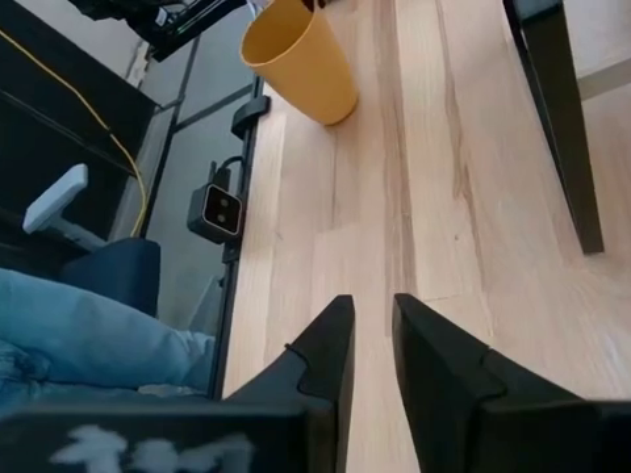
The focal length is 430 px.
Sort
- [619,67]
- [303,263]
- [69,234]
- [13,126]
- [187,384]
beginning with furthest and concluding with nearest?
[13,126] > [69,234] > [187,384] > [303,263] > [619,67]

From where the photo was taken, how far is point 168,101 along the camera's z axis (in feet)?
9.455

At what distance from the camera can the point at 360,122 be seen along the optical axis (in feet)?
1.331

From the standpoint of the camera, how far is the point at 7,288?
78.5 cm

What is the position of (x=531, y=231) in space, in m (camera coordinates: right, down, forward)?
(0.140, -0.003, 0.268)

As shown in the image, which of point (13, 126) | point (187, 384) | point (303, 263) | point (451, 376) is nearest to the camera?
point (451, 376)

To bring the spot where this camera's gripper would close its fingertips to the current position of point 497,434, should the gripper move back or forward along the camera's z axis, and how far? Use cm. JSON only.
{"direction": "back", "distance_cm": 5.8}

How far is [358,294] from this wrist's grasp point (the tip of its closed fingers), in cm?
22.3

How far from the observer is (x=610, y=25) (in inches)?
5.30

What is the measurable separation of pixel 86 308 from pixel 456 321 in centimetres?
82.4

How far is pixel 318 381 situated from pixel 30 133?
8.504 feet

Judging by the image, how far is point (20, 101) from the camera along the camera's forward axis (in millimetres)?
2125

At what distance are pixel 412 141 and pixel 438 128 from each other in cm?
2.4

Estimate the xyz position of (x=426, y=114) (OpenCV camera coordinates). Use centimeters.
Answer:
(9.5, -10.4, 36.1)

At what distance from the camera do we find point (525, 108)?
306 mm

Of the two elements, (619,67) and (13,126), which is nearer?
(619,67)

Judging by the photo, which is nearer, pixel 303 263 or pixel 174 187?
pixel 303 263

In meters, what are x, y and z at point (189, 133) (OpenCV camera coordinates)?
(-0.726, -0.598, 2.489)

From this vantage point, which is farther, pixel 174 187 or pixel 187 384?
pixel 174 187

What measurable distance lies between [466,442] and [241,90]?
8.044 feet

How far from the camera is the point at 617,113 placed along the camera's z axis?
0.265 m

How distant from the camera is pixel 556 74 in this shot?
0.426 ft

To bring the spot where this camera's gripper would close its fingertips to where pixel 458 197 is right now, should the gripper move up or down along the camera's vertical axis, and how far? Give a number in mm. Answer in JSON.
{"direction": "up", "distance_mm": 48}

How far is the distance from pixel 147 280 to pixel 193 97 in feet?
6.121

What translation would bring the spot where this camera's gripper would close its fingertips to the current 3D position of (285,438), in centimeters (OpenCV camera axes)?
(-1.7, -0.3, -7.4)

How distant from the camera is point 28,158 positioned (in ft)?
6.986

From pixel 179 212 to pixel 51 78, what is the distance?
40.32 inches
